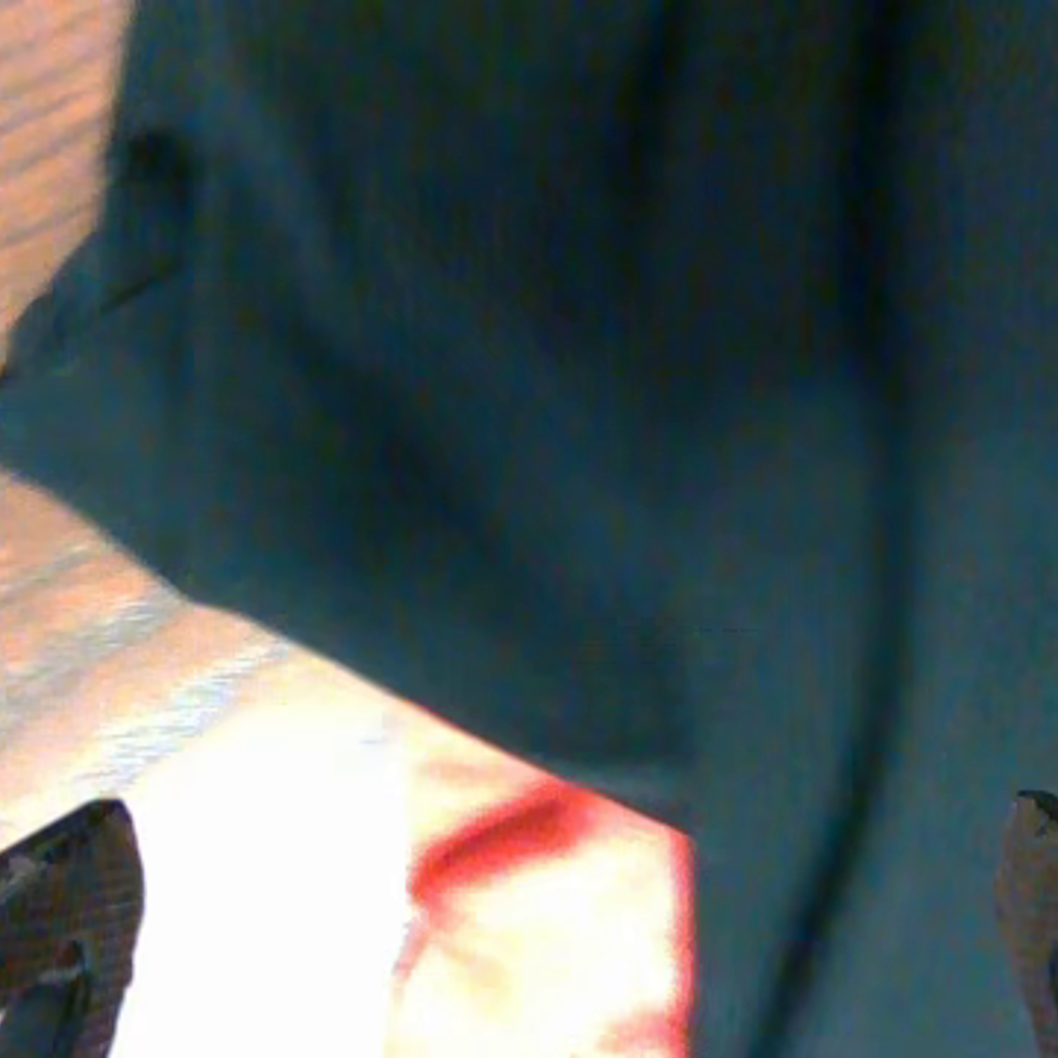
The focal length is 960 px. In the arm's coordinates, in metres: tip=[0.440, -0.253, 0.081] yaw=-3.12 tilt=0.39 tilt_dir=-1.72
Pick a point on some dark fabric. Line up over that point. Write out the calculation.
Dark fabric: at (815, 386)
Where the gripper would land: (532, 701)
Offset right in the image: about 0.050 m
Offset up in the image: about 0.056 m
Image right, in the arm's axes = (cos(yaw), sin(yaw)) = (cos(-3.12), sin(-3.12)) = (-1.000, -0.022)
Image up, in the arm's axes = (-sin(yaw), cos(yaw)) = (0.022, -1.000)
Move = offset right * image right + offset up * image up = 0.050 * (-1.000, -0.022) + 0.056 * (0.022, -1.000) = (-0.049, -0.057) m
Target = tip + move = (0.440, -0.253) + (-0.049, -0.057) = (0.391, -0.310) m
Length of the move = sqrt((-0.049)^2 + (-0.057)^2) = 0.075 m
Lined up before the move (within 0.02 m)? 0.075 >= 0.02, so no
